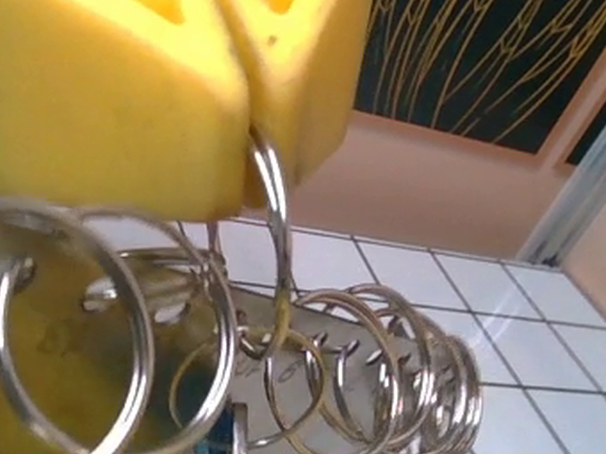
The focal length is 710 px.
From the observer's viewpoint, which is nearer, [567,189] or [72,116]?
[72,116]

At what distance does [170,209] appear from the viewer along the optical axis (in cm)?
7.0

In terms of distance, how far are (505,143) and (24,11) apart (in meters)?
0.842

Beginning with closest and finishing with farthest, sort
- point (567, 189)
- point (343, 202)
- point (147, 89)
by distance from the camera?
point (147, 89) → point (343, 202) → point (567, 189)

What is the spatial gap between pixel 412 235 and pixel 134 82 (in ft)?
2.766

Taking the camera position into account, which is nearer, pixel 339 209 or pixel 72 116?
pixel 72 116

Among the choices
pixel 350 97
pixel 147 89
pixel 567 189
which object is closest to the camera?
pixel 147 89

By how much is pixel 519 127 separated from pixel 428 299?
0.258 metres

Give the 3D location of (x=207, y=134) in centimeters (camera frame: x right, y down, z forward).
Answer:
(-0.9, -0.8, 6.3)

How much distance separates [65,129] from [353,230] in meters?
0.793

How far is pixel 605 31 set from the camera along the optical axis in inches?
31.83

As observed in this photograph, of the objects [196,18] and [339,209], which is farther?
[339,209]

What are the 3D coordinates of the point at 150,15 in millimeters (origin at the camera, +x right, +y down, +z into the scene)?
(-14, -19, 63)

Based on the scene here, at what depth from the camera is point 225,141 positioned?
0.063m

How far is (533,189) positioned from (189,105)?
2.980ft

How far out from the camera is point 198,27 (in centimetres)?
6.4

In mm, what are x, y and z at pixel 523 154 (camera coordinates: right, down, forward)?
(260, -87, 879)

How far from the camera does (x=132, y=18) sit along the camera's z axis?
62 millimetres

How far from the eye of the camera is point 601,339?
80.1 centimetres

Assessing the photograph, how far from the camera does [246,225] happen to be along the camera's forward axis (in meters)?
0.712

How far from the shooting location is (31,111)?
0.230ft

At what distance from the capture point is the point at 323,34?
6.8 centimetres
